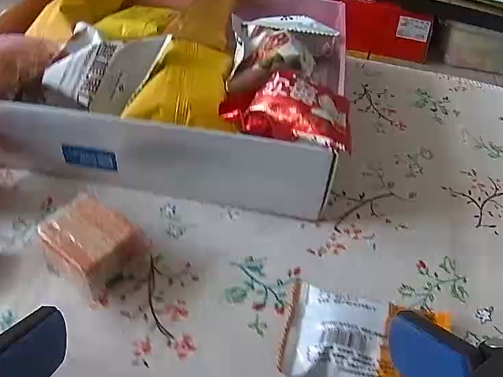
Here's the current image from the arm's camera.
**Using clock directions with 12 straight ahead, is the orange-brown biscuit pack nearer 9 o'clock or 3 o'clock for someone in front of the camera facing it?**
3 o'clock.

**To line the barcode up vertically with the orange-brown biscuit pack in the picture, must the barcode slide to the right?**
No.

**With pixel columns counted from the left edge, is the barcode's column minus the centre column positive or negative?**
Positive.

